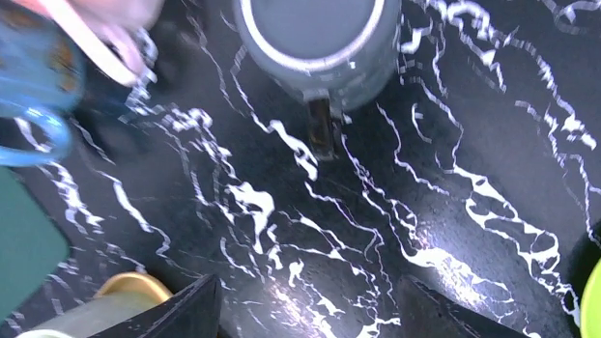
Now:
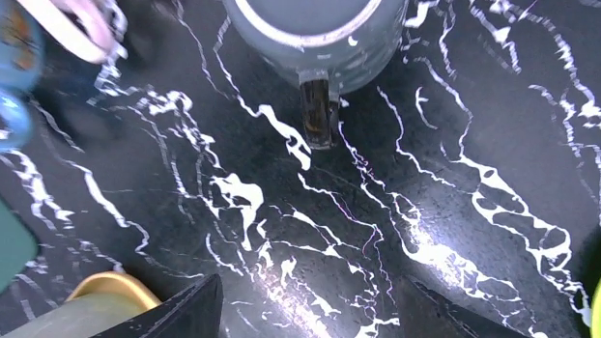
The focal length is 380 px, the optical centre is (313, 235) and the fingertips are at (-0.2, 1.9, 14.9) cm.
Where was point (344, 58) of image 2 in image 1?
[344, 79]
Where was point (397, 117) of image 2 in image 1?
[395, 131]
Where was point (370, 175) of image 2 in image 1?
[371, 184]
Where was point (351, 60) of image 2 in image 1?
[350, 80]
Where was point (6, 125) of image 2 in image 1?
[48, 139]
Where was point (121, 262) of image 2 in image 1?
[143, 264]
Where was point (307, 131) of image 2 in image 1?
[312, 144]
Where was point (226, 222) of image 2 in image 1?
[240, 227]
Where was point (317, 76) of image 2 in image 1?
[319, 94]
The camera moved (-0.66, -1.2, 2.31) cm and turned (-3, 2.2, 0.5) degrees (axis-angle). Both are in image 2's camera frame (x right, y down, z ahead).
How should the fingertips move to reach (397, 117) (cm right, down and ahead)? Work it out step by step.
Match in image 1: (395, 131)
Lens distortion: small
Without the rotation = (395, 131) rotated by (3, -2.2, -0.5) degrees = (380, 109)
Parallax in x = 380 - 397 = -17 px
Pixels from centre = 380 - 313 = 67 px
Depth = (focal length × move right - pixels from centre × move ahead) / parallax = (380 × (-0.66) - 67 × 2.31) / (-17) = (-250.8 - 154.77) / (-17) = -405.57 / (-17) = 23.9 cm
Right of the camera = (x - centre x) × depth / focal length = (397 - 313) × 23.9 / 380 = 5.3 cm
Down from the camera = (y - centre y) × depth / focal length = (117 - 235) × 23.9 / 380 = -7.4 cm
From the fingertips = (right, down, depth) - fingertips = (5.3, -7.4, 23.9) - (-0.2, 1.9, 14.9) = (5.5, -9.3, 9.0) cm
Would the fingertips close on that exact spot? no
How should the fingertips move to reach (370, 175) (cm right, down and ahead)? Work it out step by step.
Match in image 1: (371, 184)
Lens distortion: small
Without the rotation = (371, 184) rotated by (3, -2.2, -0.5) degrees = (356, 163)
Parallax in x = 356 - 370 = -14 px
Pixels from centre = 356 - 313 = 43 px
Depth = (focal length × move right - pixels from centre × move ahead) / parallax = (380 × (-0.66) - 43 × 2.31) / (-14) = (-250.8 - 99.33) / (-14) = -350.13 / (-14) = 25.0 cm
Right of the camera = (x - centre x) × depth / focal length = (370 - 313) × 25.0 / 380 = 3.8 cm
Down from the camera = (y - centre y) × depth / focal length = (175 - 235) × 25.0 / 380 = -3.9 cm
From the fingertips = (right, down, depth) - fingertips = (3.8, -3.9, 25.0) - (-0.2, 1.9, 14.9) = (4.0, -5.8, 10.1) cm
Would the fingertips close on that exact spot? no
